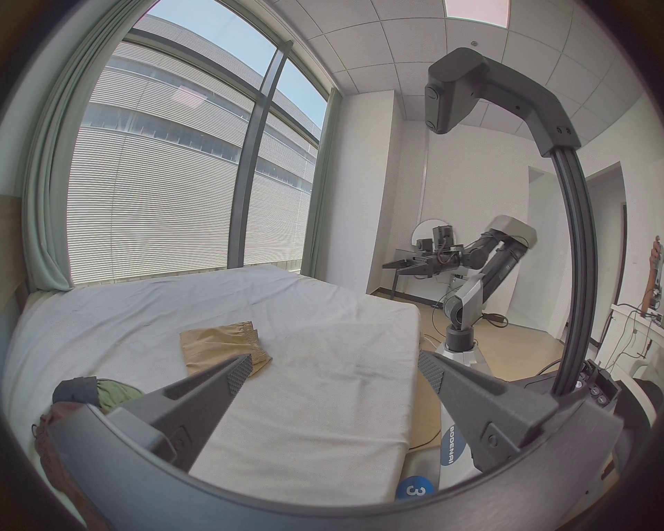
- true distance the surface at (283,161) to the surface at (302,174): 352 mm
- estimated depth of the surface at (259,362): 460 mm
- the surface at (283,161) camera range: 1813 mm
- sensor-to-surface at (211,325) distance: 588 mm
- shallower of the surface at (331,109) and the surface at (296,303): the surface at (296,303)
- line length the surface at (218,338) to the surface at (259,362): 145 mm
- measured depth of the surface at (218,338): 466 mm
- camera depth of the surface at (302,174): 2126 mm
